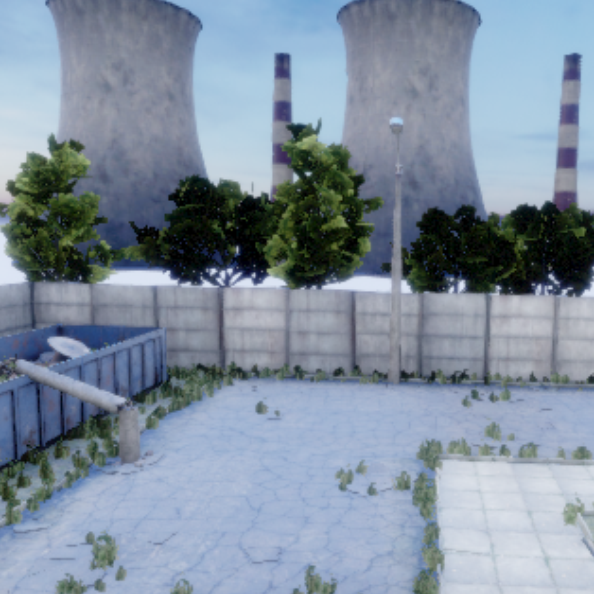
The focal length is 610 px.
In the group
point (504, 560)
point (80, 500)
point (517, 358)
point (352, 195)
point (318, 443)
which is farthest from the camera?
point (352, 195)

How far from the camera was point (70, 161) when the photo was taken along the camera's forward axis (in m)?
31.2

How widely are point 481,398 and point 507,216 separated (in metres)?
12.3

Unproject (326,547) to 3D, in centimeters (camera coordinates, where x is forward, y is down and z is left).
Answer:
(1179, 493, -63)

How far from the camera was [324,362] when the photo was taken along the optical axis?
26713 millimetres

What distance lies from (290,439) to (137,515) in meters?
5.60

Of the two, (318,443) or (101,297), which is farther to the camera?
(101,297)

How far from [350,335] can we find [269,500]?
1297cm

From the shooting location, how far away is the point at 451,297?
25239 mm

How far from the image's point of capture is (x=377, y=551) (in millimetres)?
11523

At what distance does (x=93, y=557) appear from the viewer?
11.8m

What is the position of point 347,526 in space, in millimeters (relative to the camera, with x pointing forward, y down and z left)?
(12599, 4851, -1114)

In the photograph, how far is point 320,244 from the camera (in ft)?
88.1

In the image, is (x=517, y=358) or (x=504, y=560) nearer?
(x=504, y=560)

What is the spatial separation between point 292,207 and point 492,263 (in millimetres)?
9855

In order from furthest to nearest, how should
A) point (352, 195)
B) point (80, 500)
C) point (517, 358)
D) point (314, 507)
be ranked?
1. point (352, 195)
2. point (517, 358)
3. point (80, 500)
4. point (314, 507)

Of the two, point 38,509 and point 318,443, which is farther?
point 318,443

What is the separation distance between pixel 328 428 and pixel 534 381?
34.1 feet

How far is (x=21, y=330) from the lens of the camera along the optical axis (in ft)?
93.8

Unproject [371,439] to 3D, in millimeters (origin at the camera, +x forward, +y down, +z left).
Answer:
(17986, 4324, -2331)

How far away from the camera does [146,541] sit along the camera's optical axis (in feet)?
40.5

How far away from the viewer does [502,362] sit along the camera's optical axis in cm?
2499

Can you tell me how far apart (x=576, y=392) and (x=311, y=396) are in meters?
10.6
